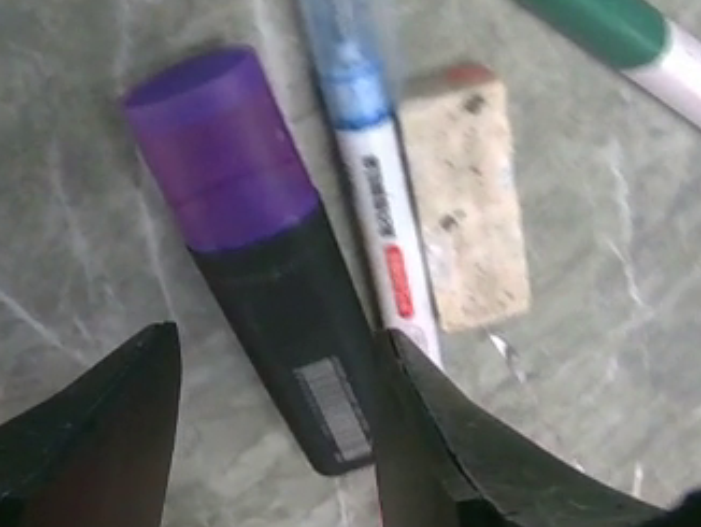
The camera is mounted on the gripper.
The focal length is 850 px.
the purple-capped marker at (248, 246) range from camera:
15.7 cm.
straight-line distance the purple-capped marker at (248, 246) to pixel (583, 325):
9.1 cm.
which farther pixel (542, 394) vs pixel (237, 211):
Pixel (542, 394).
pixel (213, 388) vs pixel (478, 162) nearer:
Pixel (478, 162).
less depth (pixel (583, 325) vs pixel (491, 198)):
Pixel (491, 198).
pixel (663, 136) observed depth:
18.1 cm.
